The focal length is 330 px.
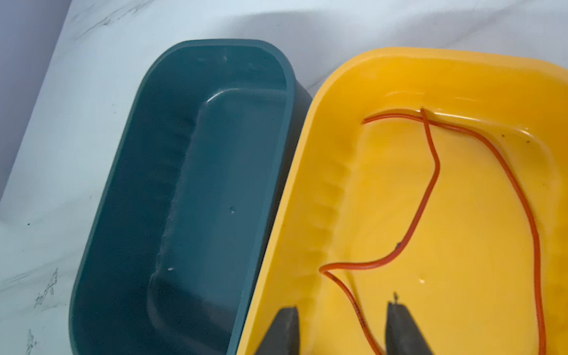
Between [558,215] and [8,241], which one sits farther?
[8,241]

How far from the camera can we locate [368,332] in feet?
0.743

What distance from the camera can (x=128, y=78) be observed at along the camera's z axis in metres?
0.437

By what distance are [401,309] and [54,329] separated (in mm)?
441

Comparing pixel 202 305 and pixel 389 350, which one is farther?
pixel 202 305

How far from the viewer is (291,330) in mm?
89

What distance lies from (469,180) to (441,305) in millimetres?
77

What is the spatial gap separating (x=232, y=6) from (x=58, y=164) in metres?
0.305

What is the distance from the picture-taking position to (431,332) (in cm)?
20.5

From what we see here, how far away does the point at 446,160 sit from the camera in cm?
21.2

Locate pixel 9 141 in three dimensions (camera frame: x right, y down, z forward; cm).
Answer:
(-40.4, -5.7, 56.9)

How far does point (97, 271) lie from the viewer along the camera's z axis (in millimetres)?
307

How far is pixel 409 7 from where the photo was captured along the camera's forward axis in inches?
9.66

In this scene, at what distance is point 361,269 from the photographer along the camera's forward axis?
23.5cm

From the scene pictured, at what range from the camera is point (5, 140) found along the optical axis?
56.6cm

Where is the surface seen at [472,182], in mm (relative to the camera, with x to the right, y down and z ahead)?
(126, 3, 201)

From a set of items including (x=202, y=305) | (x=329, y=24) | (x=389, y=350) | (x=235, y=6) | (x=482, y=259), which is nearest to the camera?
(x=389, y=350)

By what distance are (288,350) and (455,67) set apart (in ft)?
0.520

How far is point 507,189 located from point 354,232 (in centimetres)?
10.8

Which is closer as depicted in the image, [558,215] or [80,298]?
[558,215]

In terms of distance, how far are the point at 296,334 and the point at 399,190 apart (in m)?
0.156

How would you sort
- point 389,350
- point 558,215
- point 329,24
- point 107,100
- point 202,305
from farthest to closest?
1. point 107,100
2. point 202,305
3. point 329,24
4. point 558,215
5. point 389,350

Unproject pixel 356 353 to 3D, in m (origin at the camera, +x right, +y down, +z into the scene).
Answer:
(0.051, 0.110, 0.230)
